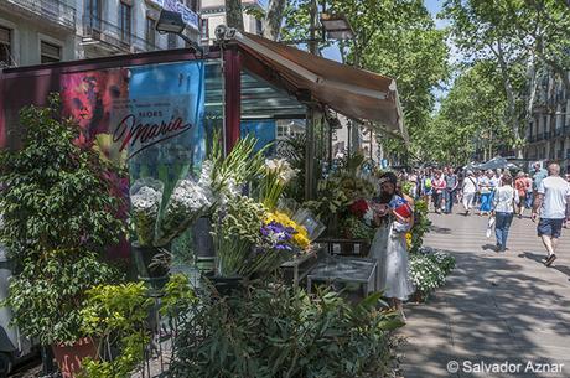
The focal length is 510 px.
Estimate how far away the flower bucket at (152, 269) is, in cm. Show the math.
Edges: (154, 246), (155, 288)
Physical span ≈ 30.9 cm
Span in the image = √((155 - 154)² + (288 - 246)²) = 42 px
Depth = focal length × physical span / span in the image = 510 × 30.9 / 42 = 375.2 cm
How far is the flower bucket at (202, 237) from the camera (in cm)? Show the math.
Edges: (201, 217), (205, 257)
Physical span ≈ 28.2 cm
Span in the image = √((205 - 201)² + (257 - 217)²) = 40 px
Depth = focal length × physical span / span in the image = 510 × 28.2 / 40 = 359.6 cm
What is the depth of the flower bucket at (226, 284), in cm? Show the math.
Edges: (204, 276), (242, 284)
Physical span ≈ 24.8 cm
Span in the image = √((242 - 204)² + (284 - 276)²) = 39 px
Depth = focal length × physical span / span in the image = 510 × 24.8 / 39 = 324.3 cm
